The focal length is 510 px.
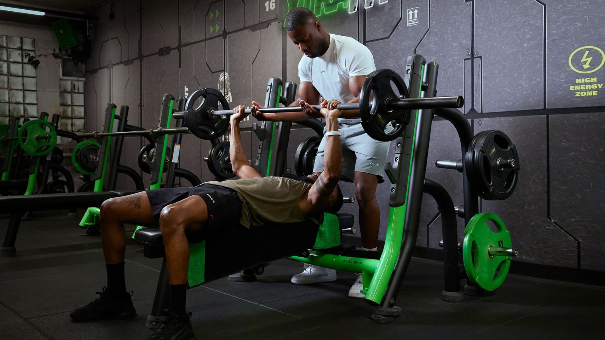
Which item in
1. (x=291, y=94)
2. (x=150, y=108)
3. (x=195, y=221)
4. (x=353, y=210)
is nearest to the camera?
(x=195, y=221)

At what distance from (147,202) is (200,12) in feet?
12.3

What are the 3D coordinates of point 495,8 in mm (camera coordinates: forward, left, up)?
(3062, -1171, 978)

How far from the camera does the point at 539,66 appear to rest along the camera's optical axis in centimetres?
290

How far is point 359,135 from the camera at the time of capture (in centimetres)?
274

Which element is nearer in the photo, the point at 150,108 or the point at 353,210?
the point at 353,210

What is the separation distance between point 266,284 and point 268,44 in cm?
250

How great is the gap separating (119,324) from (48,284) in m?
1.03

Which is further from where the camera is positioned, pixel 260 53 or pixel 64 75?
pixel 64 75

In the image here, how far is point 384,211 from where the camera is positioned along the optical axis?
3738mm

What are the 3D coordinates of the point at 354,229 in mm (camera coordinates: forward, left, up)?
(2723, -277, -318)

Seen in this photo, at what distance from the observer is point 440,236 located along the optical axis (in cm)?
339

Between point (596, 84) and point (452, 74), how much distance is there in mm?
859

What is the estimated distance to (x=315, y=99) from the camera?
9.93 feet

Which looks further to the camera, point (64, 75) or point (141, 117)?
point (64, 75)

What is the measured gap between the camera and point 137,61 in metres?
6.60

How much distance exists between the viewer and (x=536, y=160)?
293 cm

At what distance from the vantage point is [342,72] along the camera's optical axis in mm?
2727

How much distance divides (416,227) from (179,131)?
1.83 metres

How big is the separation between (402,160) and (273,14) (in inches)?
108

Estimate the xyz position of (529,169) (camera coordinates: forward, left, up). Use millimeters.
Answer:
(2965, -1333, 5)

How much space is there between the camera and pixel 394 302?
86.1 inches

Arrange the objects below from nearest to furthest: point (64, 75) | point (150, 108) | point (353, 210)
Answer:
point (353, 210)
point (150, 108)
point (64, 75)
